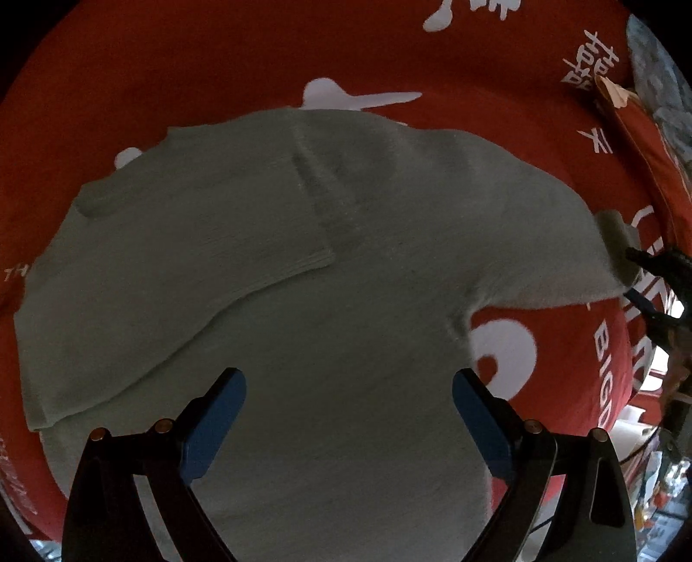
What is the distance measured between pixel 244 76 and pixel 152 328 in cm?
21.4

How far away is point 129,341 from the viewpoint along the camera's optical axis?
0.425ft

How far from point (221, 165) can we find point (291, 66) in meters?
0.119

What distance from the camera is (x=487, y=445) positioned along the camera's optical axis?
7.4 centimetres

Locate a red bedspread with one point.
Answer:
(173,65)

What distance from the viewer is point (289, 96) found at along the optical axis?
0.604 feet

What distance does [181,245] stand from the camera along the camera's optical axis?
0.485 feet

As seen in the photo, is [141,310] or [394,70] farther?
[394,70]

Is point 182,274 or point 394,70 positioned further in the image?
point 394,70

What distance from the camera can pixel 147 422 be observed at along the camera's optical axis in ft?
0.403

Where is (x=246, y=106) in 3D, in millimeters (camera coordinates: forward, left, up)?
(180, 88, 163)

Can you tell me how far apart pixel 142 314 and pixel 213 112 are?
0.177m

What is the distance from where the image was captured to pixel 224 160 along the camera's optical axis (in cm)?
16.2

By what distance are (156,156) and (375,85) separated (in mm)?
200

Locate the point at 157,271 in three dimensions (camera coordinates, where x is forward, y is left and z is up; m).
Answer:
(0.142, 0.124, 0.015)

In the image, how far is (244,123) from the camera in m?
0.169

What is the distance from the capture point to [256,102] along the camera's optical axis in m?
0.180
